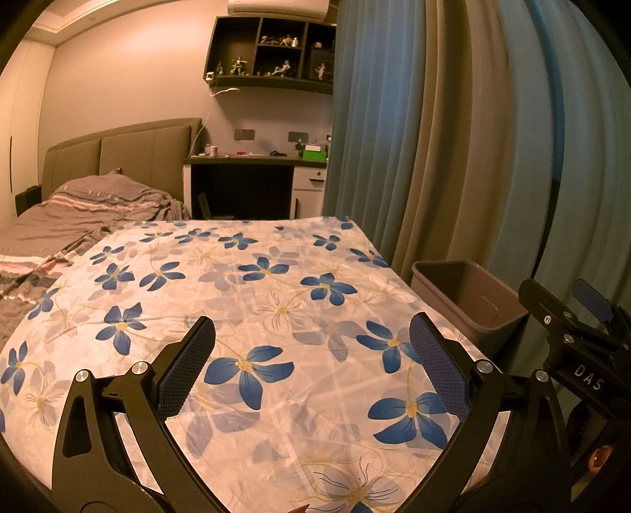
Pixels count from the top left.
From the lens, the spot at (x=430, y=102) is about 20.8 in away.
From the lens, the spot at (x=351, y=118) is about 42.6 in away.
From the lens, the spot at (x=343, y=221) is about 29.5 in away.
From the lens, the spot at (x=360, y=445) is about 6.8 in away.
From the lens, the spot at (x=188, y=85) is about 57.0 in away.
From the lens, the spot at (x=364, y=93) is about 36.5 in away.
